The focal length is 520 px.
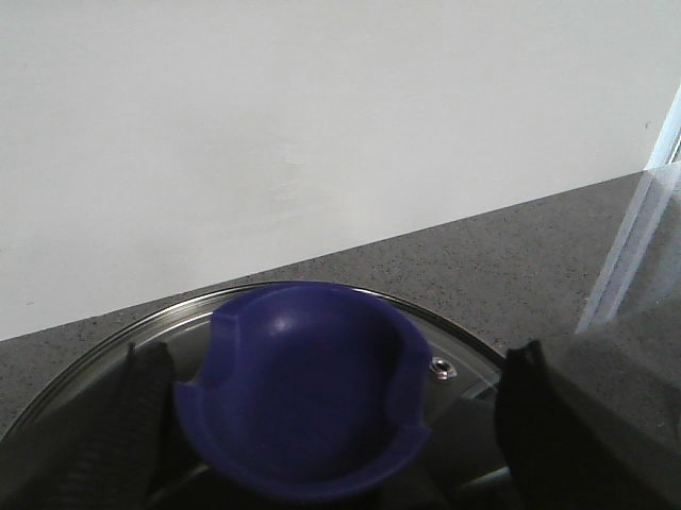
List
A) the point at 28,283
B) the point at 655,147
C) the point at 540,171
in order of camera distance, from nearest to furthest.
the point at 28,283
the point at 540,171
the point at 655,147

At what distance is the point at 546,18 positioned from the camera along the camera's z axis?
45.7 cm

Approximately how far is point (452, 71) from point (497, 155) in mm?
112

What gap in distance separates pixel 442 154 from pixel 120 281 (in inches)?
11.54

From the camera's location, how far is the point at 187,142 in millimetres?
363

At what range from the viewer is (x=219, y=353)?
122 millimetres

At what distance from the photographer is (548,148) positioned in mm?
541

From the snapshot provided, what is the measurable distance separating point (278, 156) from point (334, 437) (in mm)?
311

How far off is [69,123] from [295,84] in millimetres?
149

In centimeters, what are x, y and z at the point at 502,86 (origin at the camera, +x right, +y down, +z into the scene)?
(14.5, -13.2, 47.3)

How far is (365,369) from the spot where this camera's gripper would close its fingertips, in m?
0.01

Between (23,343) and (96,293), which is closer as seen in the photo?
(23,343)

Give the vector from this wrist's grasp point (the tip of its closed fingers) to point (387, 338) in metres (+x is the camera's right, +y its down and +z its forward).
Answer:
(0.012, -0.007, 0.016)

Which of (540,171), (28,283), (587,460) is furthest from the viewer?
(540,171)

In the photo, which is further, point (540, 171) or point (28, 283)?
point (540, 171)

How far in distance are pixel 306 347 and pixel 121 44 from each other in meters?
0.26

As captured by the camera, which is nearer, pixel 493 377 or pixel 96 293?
pixel 493 377

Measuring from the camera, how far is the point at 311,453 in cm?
11.0

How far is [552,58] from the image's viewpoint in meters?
0.48

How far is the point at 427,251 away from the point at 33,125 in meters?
0.32

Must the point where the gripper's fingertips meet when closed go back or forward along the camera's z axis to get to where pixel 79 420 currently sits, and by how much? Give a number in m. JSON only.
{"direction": "back", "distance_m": 0.035}

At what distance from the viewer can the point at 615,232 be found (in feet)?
1.75

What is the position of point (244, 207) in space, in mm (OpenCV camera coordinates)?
(-77, -21, 415)

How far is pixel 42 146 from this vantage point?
1.048 feet

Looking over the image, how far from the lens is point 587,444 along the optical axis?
85 mm

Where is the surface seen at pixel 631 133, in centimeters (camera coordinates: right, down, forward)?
(32.2, -11.2, 58.8)

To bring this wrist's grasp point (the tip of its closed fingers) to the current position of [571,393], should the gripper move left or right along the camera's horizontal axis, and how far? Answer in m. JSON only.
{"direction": "right", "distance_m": 0.042}
